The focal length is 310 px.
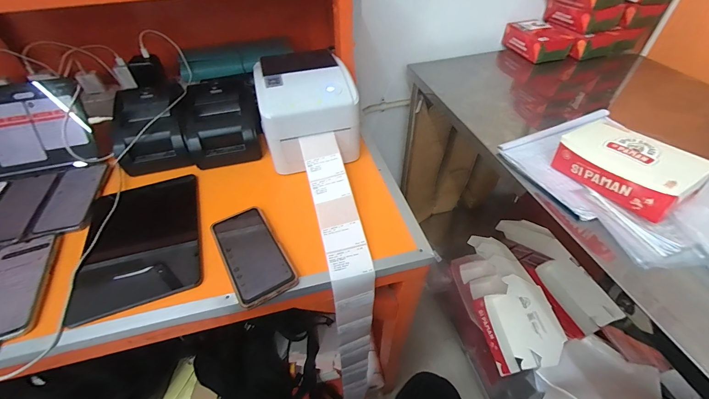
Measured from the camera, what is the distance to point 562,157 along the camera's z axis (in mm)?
549

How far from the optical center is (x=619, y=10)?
87.8cm

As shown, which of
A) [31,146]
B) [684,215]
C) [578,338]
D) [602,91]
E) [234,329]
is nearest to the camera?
[684,215]

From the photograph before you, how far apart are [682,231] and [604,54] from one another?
2.322ft

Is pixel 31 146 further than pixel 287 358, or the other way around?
pixel 287 358

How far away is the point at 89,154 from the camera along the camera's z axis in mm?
631

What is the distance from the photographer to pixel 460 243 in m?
1.53

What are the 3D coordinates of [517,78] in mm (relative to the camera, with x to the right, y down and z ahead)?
(527, -393, 1004)

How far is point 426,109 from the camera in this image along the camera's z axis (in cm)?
99.8

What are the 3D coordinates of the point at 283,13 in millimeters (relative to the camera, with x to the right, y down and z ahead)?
(-208, -541, 904)

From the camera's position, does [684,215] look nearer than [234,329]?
Yes

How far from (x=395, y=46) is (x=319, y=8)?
25.4 cm

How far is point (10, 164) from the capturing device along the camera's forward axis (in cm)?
62.5

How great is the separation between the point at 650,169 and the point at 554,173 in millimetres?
131

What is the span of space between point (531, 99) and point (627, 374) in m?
0.89

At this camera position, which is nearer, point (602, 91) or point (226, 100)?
point (226, 100)

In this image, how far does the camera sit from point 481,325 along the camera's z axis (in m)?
1.04

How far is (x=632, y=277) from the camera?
518mm

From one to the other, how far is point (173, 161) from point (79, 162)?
18.9 cm

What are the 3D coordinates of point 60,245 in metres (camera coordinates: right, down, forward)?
(-0.461, 0.072, 0.487)

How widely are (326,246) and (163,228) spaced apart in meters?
0.61

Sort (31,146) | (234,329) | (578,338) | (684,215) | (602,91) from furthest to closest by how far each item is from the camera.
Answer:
(602,91)
(578,338)
(234,329)
(31,146)
(684,215)

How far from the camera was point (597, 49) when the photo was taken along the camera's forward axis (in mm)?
909
